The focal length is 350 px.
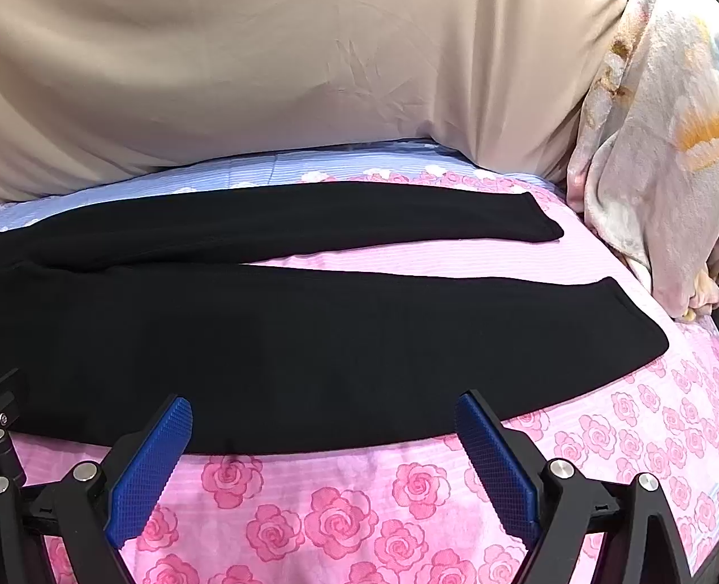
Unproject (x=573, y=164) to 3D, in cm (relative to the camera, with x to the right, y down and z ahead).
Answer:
(37.4, -21.8, 49.2)

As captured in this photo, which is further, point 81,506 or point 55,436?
point 55,436

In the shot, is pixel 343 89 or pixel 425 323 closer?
pixel 425 323

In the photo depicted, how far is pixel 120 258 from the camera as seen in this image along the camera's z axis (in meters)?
0.26

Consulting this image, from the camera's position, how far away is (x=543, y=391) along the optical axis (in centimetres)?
21.2

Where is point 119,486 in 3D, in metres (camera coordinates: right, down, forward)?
(-0.054, 0.045, 0.057)

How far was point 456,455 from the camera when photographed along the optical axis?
181mm

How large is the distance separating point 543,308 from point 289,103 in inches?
16.51

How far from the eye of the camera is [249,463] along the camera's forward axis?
0.532ft

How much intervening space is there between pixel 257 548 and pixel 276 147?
0.53 meters

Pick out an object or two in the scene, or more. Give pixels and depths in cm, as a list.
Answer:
- beige fabric [266,47]: 37.5 cm

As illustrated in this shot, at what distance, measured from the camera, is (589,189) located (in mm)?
470

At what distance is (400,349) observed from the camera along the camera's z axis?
23.1cm

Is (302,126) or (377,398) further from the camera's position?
(302,126)

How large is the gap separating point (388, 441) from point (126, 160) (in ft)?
1.83

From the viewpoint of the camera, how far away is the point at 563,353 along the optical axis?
0.783 ft

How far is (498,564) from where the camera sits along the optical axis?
0.13 m

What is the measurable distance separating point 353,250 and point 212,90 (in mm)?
316
